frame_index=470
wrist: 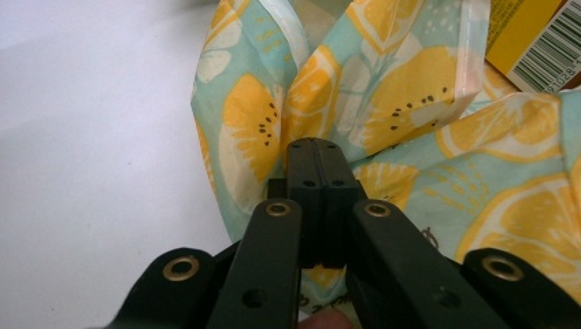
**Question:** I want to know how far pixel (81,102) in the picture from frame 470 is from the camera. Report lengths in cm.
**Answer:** 14.1 centimetres

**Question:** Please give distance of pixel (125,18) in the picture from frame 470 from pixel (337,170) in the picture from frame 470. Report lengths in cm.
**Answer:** 16.7 centimetres

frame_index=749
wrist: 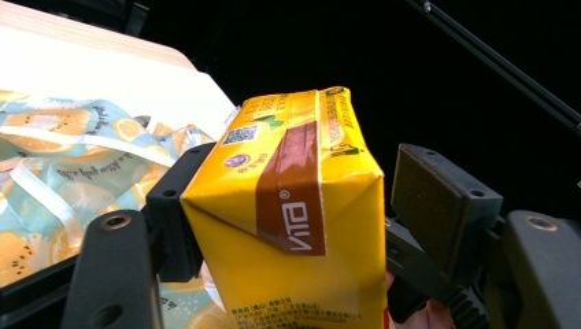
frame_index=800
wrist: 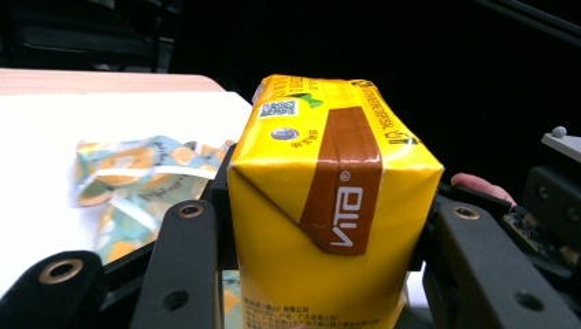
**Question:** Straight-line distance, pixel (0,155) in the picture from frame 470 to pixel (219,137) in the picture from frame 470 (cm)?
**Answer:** 11.8 centimetres

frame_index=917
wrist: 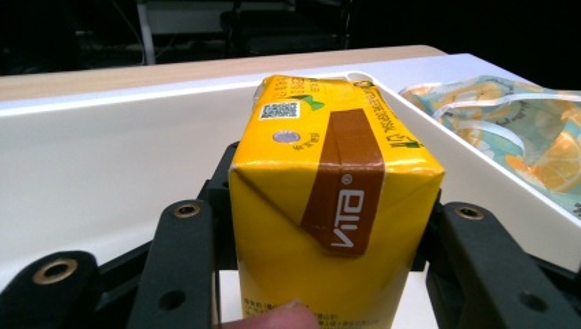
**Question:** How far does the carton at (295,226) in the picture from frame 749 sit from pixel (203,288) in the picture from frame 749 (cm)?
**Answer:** 12.6 centimetres

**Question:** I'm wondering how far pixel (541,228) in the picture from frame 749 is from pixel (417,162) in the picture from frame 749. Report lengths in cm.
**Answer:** 3.3 centimetres

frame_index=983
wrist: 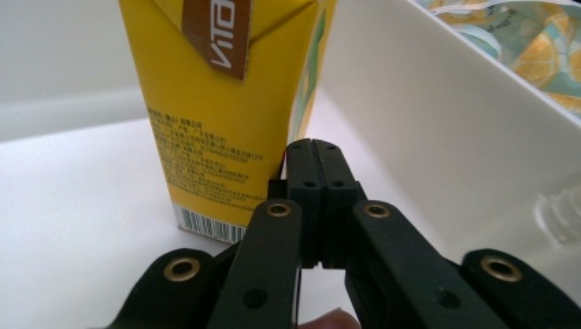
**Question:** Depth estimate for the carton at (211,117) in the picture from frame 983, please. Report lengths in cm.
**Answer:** 8.4 centimetres

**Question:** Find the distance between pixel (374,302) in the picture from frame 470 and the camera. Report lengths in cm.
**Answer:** 6.2 centimetres

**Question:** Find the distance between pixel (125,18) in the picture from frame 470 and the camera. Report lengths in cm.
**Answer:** 17.2 centimetres

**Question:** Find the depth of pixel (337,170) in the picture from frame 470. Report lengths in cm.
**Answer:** 8.0 centimetres

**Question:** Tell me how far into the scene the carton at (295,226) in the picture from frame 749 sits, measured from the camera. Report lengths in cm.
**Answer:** 7.0 centimetres

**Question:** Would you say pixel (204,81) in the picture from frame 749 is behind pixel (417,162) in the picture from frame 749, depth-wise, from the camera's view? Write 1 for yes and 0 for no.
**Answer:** 1

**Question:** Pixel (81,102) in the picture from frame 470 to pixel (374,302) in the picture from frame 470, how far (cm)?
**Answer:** 15.3 centimetres

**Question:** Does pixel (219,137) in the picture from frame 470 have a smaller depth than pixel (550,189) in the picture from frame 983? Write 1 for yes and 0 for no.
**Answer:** 1

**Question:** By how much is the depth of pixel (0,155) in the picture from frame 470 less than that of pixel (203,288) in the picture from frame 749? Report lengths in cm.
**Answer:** 4.3 centimetres

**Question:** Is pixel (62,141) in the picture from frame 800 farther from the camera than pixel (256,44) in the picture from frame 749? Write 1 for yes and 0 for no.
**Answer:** 0

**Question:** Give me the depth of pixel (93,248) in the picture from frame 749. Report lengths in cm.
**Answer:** 6.0 centimetres

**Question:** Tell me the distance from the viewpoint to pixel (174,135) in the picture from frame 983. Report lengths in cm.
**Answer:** 8.5 centimetres

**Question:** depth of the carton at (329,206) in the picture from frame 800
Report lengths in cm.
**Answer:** 6.7 centimetres

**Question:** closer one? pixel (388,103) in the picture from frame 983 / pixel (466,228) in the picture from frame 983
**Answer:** pixel (466,228) in the picture from frame 983

